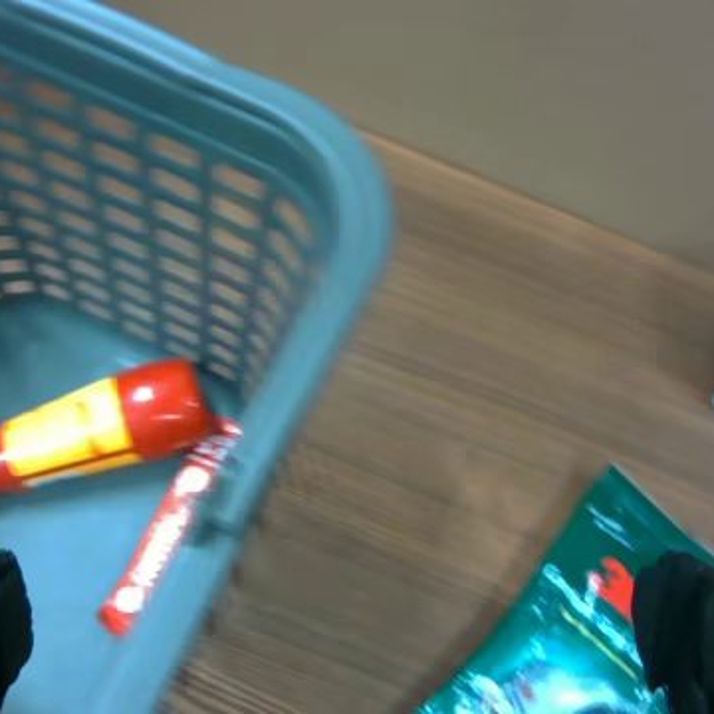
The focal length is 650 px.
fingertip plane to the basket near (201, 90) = 8.8 inches
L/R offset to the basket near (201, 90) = 2.3 inches left
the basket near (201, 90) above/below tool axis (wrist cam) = 2.2 inches up
